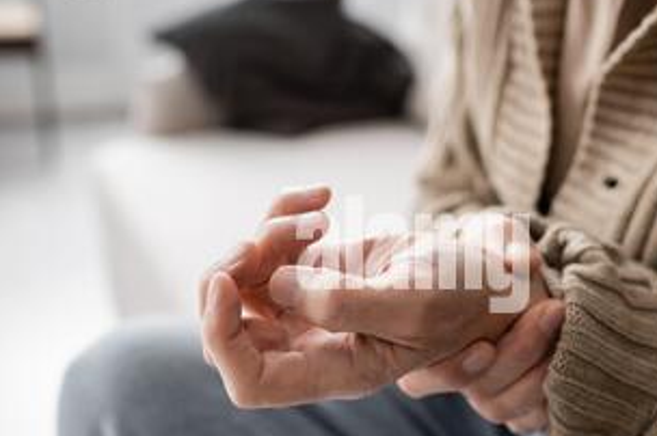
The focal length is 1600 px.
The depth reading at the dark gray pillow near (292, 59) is 7.3 feet.
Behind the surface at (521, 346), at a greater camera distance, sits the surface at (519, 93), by 0.7 feet.
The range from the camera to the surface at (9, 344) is 6.9 feet.
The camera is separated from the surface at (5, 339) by 7.0 feet.
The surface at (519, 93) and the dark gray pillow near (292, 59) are 3.4 feet apart.
